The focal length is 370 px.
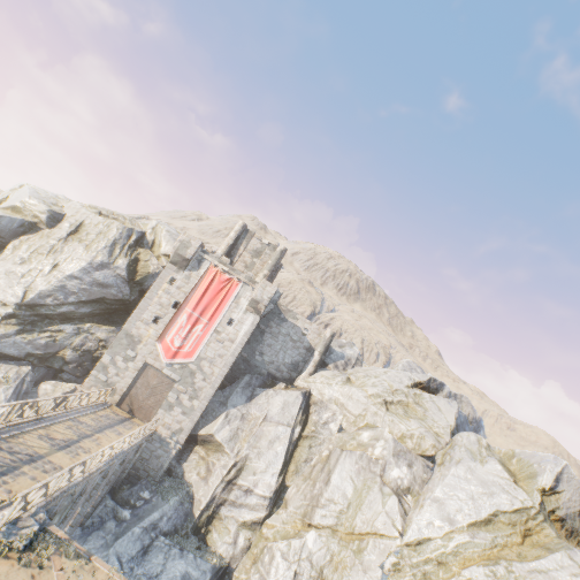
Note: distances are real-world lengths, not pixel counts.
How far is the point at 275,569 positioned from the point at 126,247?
88.3 ft

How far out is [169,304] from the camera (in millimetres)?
30784

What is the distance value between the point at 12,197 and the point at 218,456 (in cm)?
3084

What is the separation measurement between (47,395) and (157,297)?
11.1 meters

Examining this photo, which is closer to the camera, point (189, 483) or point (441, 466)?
point (441, 466)

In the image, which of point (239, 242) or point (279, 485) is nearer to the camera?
point (279, 485)

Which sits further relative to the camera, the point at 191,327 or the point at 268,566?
the point at 191,327

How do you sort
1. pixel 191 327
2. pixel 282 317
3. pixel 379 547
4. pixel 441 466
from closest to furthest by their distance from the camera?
1. pixel 379 547
2. pixel 441 466
3. pixel 191 327
4. pixel 282 317

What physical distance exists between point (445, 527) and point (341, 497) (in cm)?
631

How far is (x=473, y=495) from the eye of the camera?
2000cm

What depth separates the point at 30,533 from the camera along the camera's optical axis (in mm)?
11037

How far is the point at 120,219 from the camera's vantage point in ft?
125

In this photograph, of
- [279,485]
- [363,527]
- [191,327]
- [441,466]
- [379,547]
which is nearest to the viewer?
[379,547]

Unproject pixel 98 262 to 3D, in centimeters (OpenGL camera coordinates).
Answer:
(-1576, 211, -3108)

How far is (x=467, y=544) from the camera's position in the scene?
1802 centimetres

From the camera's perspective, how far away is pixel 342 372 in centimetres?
3365

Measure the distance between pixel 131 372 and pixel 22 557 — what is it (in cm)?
1968

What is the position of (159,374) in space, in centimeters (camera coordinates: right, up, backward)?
(-1047, -692, -2974)

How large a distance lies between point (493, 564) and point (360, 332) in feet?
176

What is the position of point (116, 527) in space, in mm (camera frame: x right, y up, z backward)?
(-11164, -15441, -23491)

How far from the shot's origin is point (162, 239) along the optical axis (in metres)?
35.9

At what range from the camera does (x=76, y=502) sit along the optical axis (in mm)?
18811

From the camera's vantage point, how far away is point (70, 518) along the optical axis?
19.1 m
